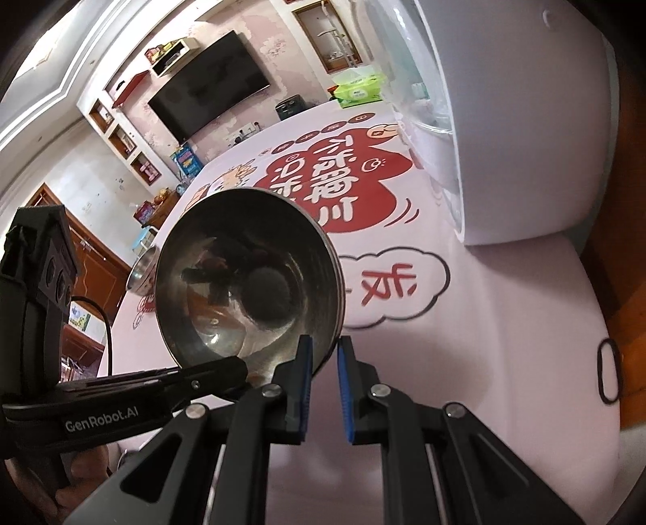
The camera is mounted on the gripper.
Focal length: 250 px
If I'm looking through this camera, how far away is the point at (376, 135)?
Estimated at 381 mm.

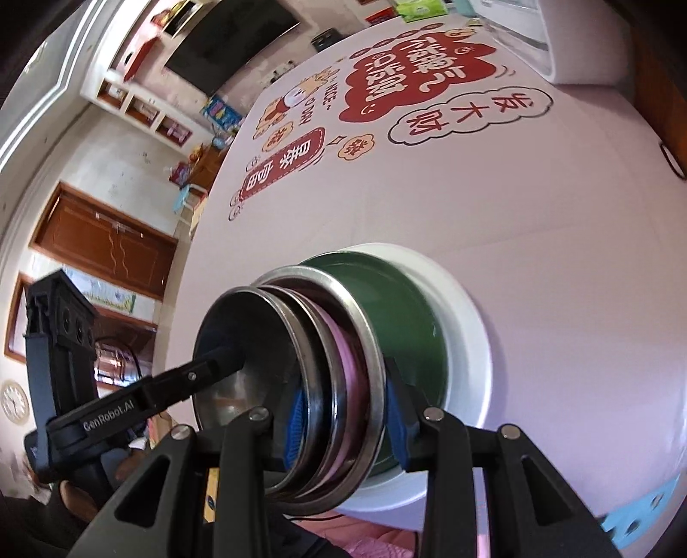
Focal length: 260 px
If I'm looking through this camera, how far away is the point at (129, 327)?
Estimated at 2457 mm.

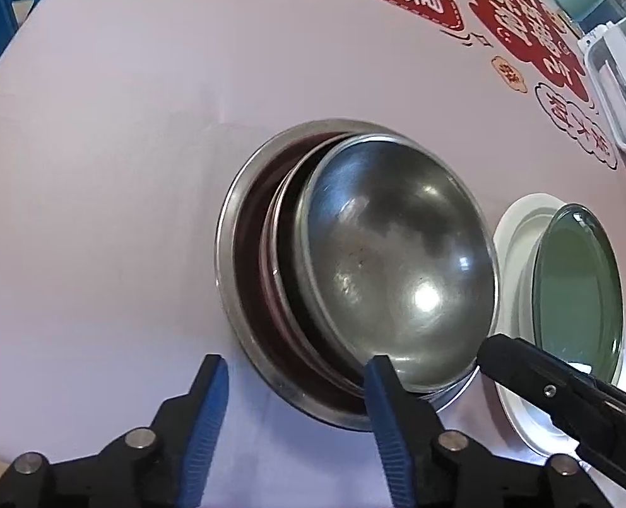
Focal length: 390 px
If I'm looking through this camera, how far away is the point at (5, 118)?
Estimated at 172 mm.

